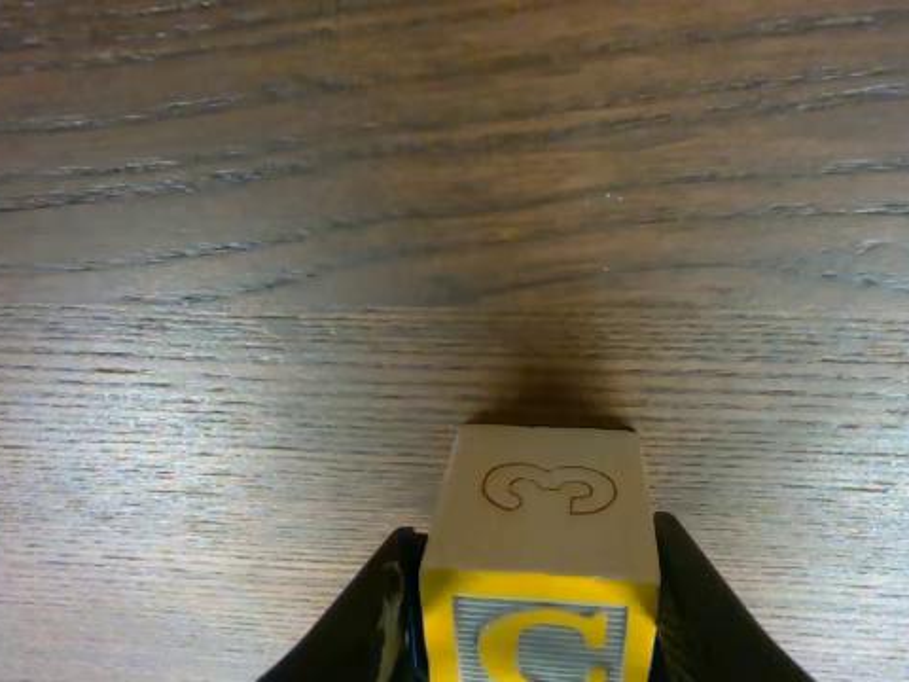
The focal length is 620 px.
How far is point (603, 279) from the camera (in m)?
0.087
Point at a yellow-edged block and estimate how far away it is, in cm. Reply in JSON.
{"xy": [542, 548], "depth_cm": 7.6}
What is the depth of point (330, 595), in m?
0.125
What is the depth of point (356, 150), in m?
0.082
